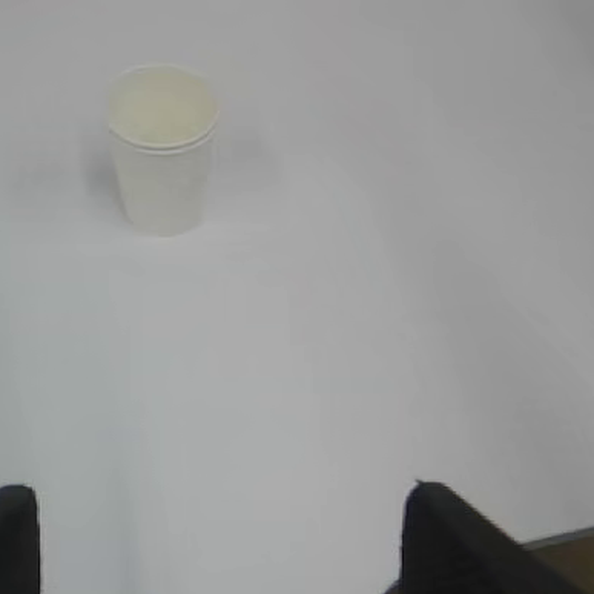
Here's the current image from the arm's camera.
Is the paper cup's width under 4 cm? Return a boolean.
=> False
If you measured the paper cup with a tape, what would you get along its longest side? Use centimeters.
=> Roughly 10.3 cm at its longest.
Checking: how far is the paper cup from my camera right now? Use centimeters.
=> Roughly 48.0 cm.
